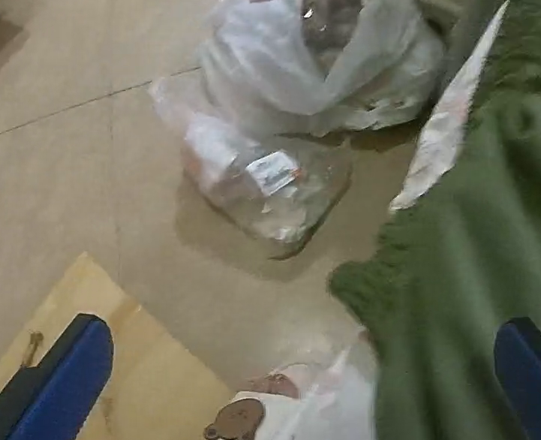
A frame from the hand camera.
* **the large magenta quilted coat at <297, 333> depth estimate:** not in the image
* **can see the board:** yes
